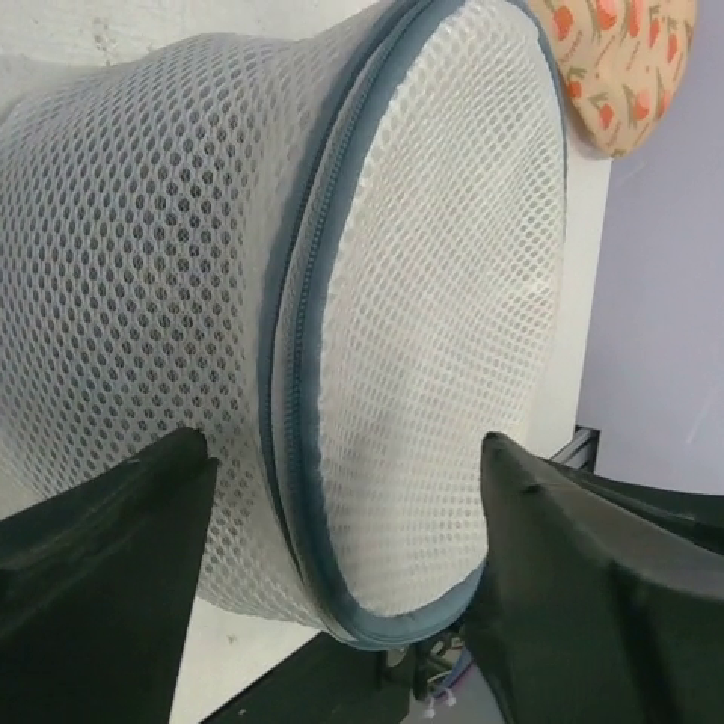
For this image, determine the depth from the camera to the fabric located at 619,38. The camera is separated from the fabric located at 619,38 by 17.5 in.
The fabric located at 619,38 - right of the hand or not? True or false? True
